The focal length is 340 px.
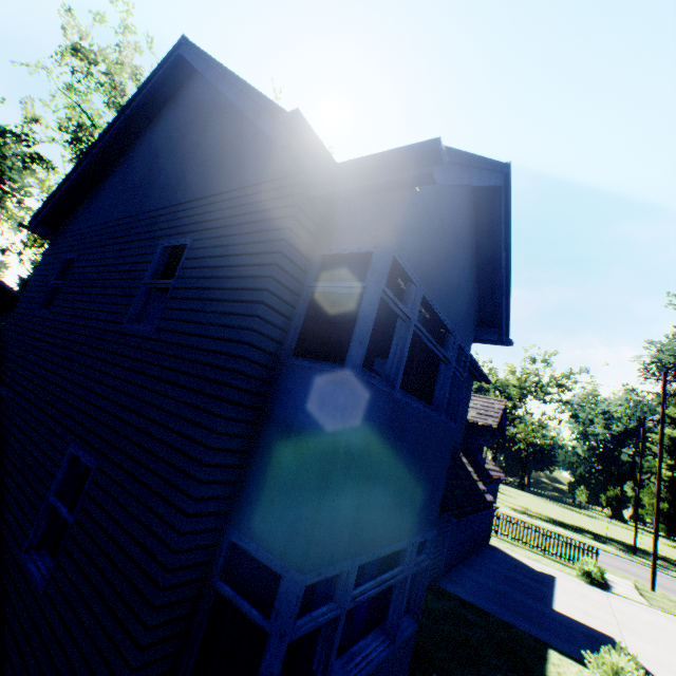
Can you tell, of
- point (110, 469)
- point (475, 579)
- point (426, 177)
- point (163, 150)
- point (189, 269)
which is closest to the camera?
point (426, 177)

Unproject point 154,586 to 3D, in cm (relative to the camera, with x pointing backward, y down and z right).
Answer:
(-328, 241, -178)

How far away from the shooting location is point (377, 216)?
13.6ft

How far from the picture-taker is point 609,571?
19.2 meters

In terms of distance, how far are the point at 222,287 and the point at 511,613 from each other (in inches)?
492

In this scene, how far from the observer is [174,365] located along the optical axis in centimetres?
440

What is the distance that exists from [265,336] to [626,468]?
100247 mm

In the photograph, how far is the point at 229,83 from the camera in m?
5.40

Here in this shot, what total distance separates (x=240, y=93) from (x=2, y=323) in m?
12.0

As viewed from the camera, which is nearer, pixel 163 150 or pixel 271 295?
pixel 271 295

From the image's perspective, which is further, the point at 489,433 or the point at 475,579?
the point at 489,433

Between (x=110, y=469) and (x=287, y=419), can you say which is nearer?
(x=287, y=419)

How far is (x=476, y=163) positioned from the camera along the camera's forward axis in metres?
4.20

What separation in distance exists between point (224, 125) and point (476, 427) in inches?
553

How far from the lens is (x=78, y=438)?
5090 mm

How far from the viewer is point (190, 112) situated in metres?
7.52

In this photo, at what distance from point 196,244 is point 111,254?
3179 millimetres

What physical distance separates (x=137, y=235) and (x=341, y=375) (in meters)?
5.57

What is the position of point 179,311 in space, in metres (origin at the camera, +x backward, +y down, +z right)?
(-4.82, -0.38, -2.27)

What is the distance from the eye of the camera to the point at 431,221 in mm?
4766

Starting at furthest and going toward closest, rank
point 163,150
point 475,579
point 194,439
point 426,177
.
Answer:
point 475,579 → point 163,150 → point 194,439 → point 426,177

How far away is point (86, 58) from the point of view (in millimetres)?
21172

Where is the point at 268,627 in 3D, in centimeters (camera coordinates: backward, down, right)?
(-310, 266, -63)
